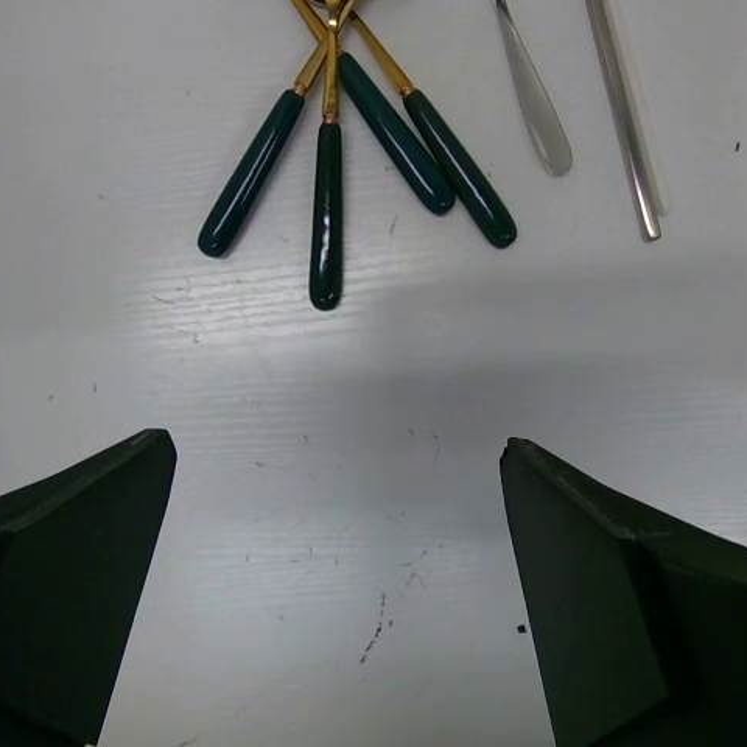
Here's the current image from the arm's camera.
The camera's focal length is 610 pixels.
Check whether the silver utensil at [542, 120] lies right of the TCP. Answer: Yes.
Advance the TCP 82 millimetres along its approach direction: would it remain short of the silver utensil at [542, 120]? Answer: Yes.
